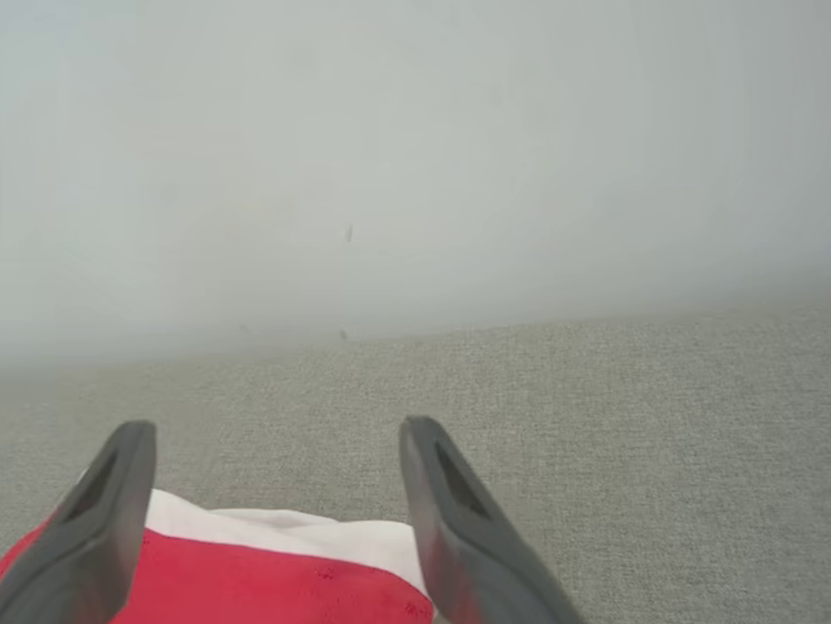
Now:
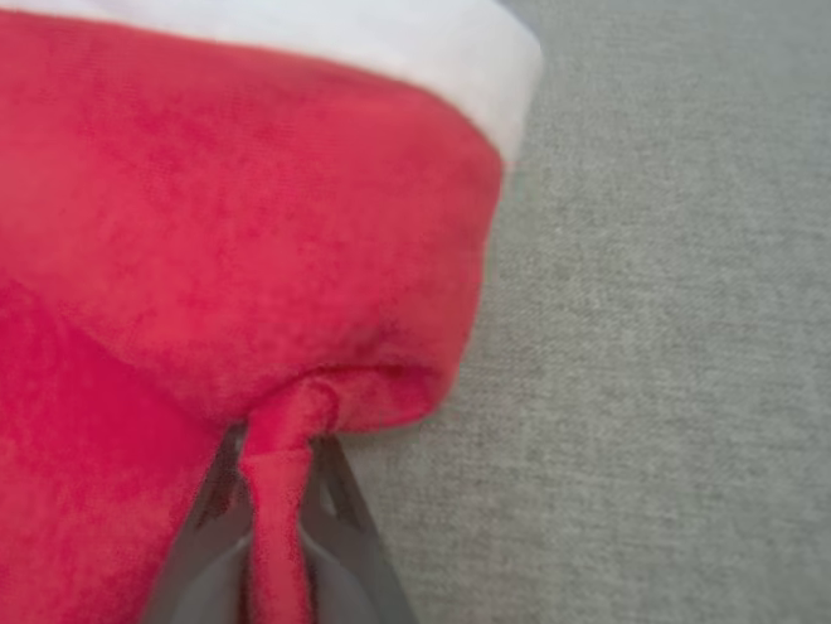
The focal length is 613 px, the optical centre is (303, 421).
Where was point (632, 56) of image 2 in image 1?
[563, 476]
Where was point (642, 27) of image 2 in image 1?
[573, 449]
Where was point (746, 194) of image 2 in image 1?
[625, 594]
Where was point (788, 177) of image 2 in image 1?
[656, 579]
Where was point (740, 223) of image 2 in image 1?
[619, 619]
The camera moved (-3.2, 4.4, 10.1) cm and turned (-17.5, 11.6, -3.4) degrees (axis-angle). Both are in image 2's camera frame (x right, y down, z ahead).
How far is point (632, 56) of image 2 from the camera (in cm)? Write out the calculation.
In image 1: (563, 476)
Lens distortion: small
Corrected for the turn = (563, 476) rotated by (17.5, -11.6, 3.4) degrees = (431, 300)
Parallax in y = 300 - 56 = 244 px
Pixels from centre = 300 - 421 = -121 px
Depth = (focal length * move down - pixels from centre * move ahead) / parallax = (613 * 4.4 - (-121) * 10.1) / 244 = (2697.2 - (-1222.1)) / 244 = 3919.3 / 244 = 16.1 cm
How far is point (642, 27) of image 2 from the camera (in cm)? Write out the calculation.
In image 1: (573, 449)
Lens distortion: too large to triangulate
Depth ~ 16.3 cm
